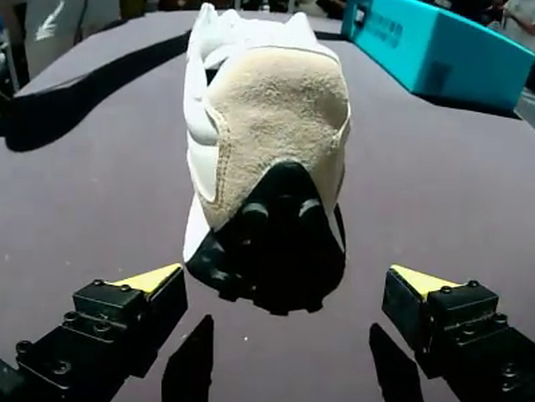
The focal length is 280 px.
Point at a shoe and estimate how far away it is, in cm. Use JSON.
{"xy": [266, 107], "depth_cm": 8.9}
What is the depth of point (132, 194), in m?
0.18
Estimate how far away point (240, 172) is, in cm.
9.7
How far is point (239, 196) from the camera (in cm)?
10.1
